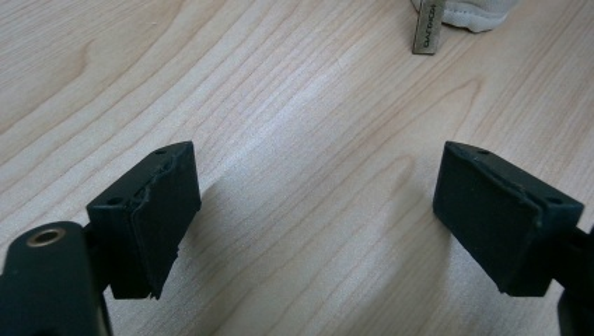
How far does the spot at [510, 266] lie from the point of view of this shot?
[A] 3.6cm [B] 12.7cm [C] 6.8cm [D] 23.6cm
C
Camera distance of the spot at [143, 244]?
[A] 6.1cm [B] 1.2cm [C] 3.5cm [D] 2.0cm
A
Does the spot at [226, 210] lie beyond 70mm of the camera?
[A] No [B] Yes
B
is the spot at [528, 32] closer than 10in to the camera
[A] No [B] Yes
B
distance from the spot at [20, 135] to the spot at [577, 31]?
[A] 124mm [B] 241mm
B
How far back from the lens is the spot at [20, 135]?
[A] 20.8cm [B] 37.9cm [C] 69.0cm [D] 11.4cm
D
